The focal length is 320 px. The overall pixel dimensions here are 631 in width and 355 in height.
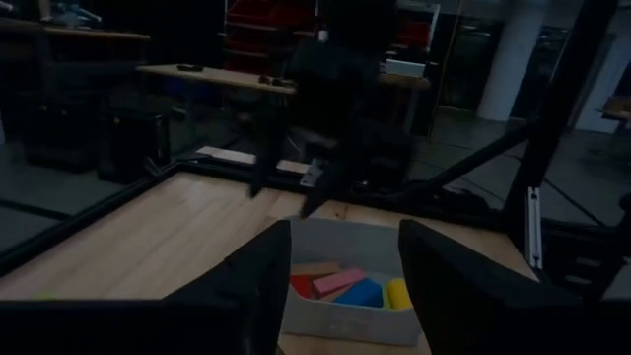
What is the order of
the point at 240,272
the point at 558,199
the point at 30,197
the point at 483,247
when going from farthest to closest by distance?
the point at 558,199, the point at 30,197, the point at 483,247, the point at 240,272

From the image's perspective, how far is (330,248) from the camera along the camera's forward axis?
46.9 centimetres

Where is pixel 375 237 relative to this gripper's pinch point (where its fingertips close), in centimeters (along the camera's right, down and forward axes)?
(7.1, 6.2, 34.4)

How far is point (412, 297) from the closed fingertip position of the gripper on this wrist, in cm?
2.8

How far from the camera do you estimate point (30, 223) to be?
1897 millimetres

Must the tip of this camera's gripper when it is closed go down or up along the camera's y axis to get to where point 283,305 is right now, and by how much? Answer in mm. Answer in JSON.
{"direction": "down", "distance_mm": 18}

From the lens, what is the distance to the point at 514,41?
14.301ft

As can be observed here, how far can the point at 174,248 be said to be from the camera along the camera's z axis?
0.480 metres

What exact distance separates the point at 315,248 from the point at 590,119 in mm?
5739

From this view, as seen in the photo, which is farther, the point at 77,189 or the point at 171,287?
the point at 77,189

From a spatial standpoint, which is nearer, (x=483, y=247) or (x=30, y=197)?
(x=483, y=247)

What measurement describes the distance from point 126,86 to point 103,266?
12.390ft

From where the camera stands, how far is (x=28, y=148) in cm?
257.6

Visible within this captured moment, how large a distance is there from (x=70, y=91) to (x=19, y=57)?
423 millimetres

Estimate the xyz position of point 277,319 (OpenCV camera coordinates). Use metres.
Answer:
(-0.011, 0.038, 0.086)

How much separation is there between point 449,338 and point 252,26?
4.256m

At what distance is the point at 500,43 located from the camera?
4396 millimetres

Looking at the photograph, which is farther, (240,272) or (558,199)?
(558,199)

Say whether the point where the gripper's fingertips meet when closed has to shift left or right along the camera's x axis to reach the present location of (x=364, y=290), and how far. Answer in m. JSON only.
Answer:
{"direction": "right", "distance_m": 0.048}

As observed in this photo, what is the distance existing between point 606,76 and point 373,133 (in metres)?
5.827

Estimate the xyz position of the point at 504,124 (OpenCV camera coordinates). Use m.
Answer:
(2.821, -0.841, 4.798)

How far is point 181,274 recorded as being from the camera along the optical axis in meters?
0.433

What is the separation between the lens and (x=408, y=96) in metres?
2.996

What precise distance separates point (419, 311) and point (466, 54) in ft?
17.046

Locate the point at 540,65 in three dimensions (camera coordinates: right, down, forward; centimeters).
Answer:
(310.5, -159.9, 440.0)

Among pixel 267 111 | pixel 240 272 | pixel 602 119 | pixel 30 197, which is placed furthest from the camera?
pixel 602 119

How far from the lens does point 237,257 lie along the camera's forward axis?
0.251ft
